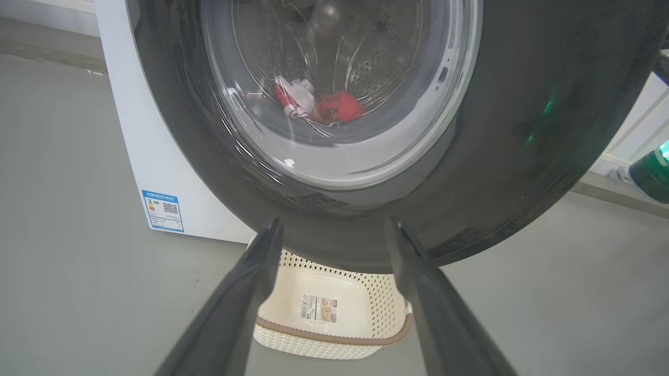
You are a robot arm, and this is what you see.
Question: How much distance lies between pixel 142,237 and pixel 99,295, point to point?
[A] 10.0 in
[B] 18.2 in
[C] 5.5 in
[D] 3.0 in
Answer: C

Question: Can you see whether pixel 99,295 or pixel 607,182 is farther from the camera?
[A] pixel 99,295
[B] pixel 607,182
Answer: B

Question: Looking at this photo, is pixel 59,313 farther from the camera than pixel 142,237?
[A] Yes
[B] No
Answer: B

